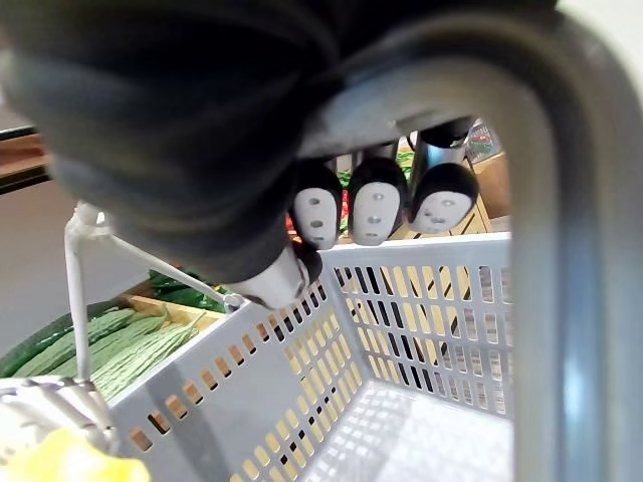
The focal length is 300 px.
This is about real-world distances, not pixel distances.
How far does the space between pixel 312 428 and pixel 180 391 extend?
15.7cm

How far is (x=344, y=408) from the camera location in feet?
1.13

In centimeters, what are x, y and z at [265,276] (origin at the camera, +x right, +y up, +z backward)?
(-1.4, -0.7, -9.2)

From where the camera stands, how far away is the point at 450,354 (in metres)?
0.28

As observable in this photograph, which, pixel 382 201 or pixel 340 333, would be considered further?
pixel 340 333

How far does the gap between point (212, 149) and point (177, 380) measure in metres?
0.23

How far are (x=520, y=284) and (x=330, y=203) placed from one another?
0.06 m

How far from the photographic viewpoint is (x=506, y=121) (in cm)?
4.9

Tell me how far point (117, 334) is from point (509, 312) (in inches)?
26.84

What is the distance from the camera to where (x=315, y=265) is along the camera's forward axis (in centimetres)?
12.2

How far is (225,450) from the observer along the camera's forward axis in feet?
0.84

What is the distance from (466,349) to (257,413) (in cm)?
19.6

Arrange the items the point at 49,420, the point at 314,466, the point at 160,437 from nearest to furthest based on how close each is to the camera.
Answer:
1. the point at 49,420
2. the point at 160,437
3. the point at 314,466

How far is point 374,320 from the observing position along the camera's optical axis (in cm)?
32.6

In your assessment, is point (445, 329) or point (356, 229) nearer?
point (356, 229)

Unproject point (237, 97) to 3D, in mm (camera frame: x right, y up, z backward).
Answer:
(-12, 25, -50)

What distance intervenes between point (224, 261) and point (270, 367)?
22.9 cm

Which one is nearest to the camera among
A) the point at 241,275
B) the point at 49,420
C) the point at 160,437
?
the point at 241,275

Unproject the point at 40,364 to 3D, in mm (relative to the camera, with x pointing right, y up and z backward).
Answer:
(-543, -221, -598)

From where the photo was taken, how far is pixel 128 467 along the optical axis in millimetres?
111

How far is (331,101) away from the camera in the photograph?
60 mm

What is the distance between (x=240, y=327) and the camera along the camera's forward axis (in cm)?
26.5

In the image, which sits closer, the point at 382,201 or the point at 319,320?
the point at 382,201
